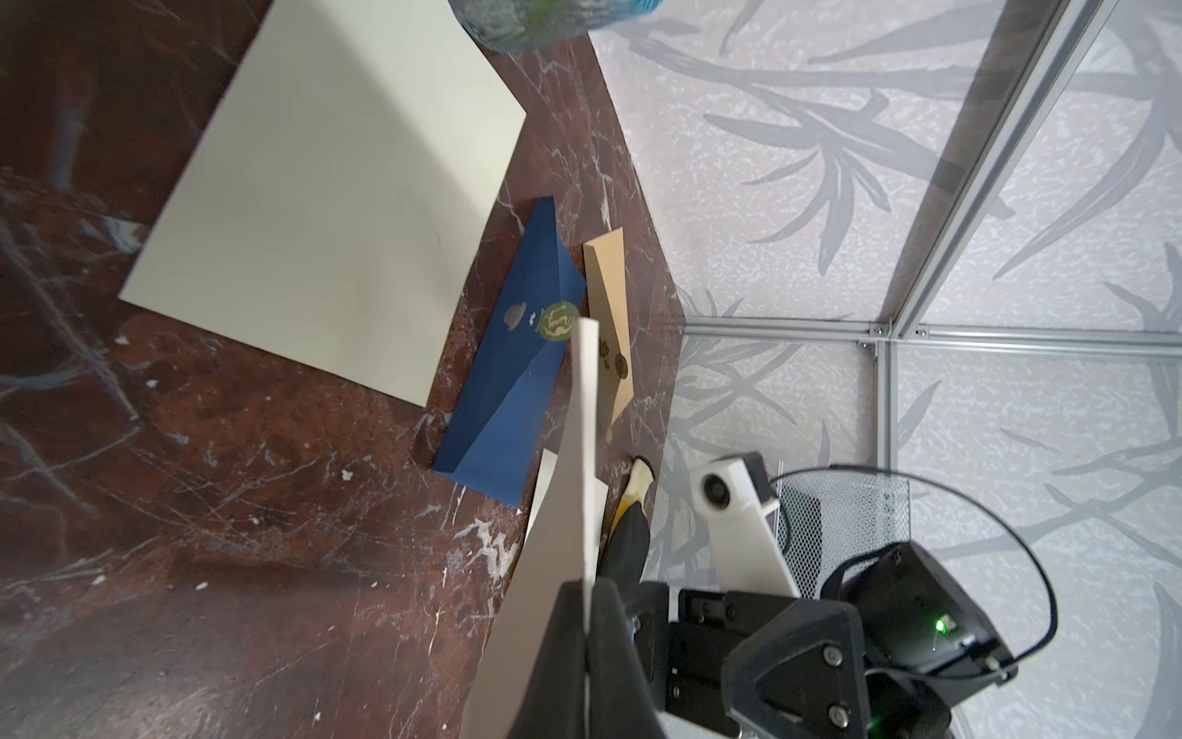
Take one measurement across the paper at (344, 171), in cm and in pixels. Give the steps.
Real size ≈ 14.9 cm
Endpoints: (209, 124), (485, 222)
Size in the image = √((485 − 209)² + (222 − 124)²) = 293 px
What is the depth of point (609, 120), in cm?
45.9
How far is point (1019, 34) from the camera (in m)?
0.363
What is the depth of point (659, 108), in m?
0.504
